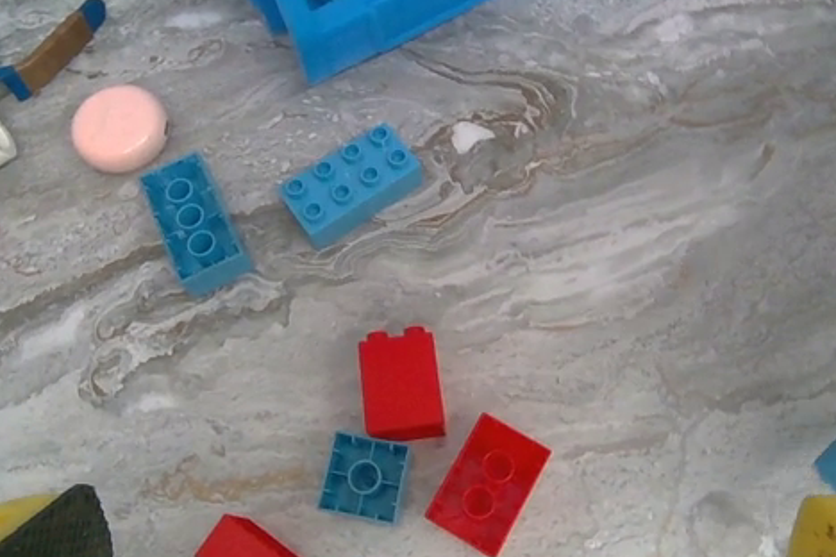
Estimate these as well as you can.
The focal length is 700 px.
A guess about which side of the pink disc the red lego seen at [483, 493] is on turned out incorrect. Which side was guessed, left or right?
1) right
2) left
=> 2
If a robot asked for the item further left, in the camera's view, chose wrongly, which did it take, the pink disc or the red lego seen at [483, 493]?
1) the red lego
2) the pink disc
=> 1
Which direction, right or left, do you sweep the eight-stud blue brick seen at [209, 256] to get it farther from the gripper, as the camera sees it?
1) right
2) left
=> 2
